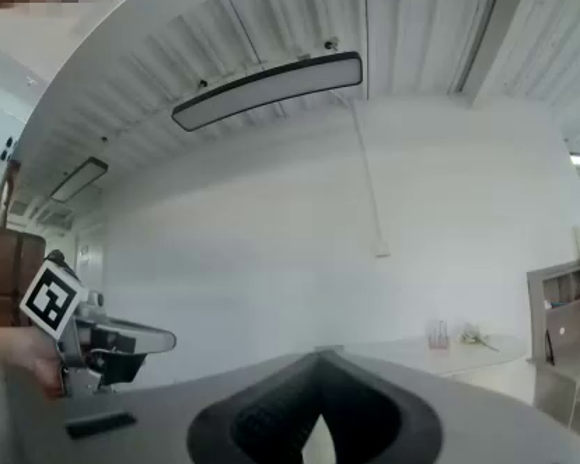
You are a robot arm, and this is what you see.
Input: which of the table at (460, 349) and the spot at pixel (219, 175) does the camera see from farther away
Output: the spot at pixel (219, 175)
